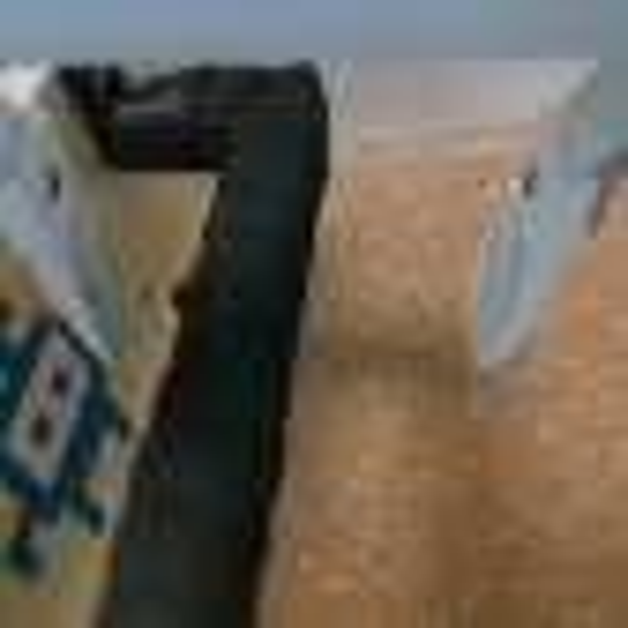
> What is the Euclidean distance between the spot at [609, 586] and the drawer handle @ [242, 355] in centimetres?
18.3 cm
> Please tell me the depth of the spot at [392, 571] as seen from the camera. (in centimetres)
30.5 cm
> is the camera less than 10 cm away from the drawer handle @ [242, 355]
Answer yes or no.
no
